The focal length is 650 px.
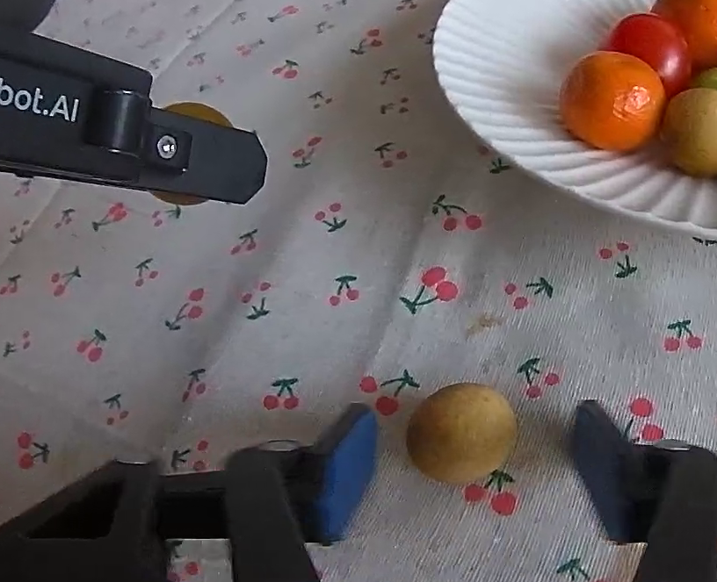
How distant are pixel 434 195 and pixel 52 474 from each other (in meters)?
0.17

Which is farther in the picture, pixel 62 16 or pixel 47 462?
pixel 62 16

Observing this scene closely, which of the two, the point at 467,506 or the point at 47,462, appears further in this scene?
the point at 47,462

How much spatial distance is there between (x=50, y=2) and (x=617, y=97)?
0.51m

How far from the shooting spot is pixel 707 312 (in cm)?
17.5

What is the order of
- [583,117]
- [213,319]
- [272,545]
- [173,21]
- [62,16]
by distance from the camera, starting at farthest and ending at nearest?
[62,16] > [173,21] > [213,319] > [583,117] > [272,545]

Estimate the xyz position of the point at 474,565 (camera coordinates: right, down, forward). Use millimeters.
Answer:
(26, 69, 151)

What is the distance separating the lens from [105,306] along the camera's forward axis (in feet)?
0.80

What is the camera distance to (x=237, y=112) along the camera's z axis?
11.64 inches

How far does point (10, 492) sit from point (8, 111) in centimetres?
16.8

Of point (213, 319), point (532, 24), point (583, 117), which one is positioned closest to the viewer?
point (583, 117)

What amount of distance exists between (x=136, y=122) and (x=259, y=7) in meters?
0.30

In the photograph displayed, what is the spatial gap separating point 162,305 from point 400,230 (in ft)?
0.30

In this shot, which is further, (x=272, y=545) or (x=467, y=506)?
(x=467, y=506)

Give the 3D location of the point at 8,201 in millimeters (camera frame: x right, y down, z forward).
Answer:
(-186, -43, 307)

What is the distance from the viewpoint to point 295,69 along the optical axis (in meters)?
0.31

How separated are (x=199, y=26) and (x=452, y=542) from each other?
0.33m

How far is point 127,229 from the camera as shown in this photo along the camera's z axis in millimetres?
268

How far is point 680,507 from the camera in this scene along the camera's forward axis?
0.07 m

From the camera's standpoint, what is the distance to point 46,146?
0.296ft

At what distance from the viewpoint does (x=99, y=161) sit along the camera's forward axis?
0.10 m

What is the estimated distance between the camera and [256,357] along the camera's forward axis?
0.677 feet

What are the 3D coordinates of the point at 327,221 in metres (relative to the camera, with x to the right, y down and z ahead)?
(-0.011, -0.025, 0.234)
